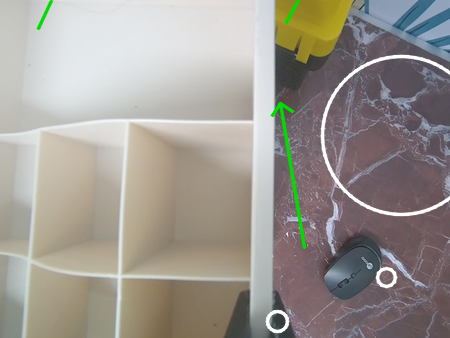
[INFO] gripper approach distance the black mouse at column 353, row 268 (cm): 17.9
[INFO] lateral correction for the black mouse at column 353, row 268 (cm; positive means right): 14.4
